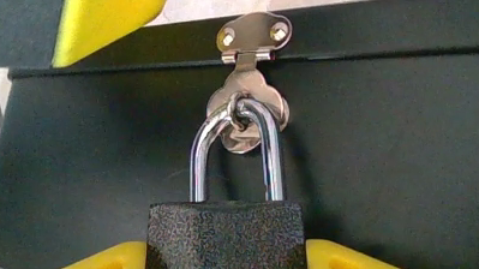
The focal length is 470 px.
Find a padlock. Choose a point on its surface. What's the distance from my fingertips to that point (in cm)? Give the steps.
Where the fingertips would meet: pixel (226, 268), depth ≈ 9.3 cm
Padlock: pixel (226, 268), depth ≈ 7.9 cm
Forward = object depth - fingertip depth = 7.9 - 9.3 = -1.4 cm
Right of the fingertips ≈ 0.0 cm
Down from the fingertips ≈ -0.5 cm
Distance = √(forward² + right² + down²) = √((-1.4)² + 0.0² + (-0.5)²) = 1.5 cm
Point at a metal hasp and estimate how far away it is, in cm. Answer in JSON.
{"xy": [250, 40], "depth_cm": 12.8}
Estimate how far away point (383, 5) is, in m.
0.109
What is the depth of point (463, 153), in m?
0.090
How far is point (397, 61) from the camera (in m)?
0.103
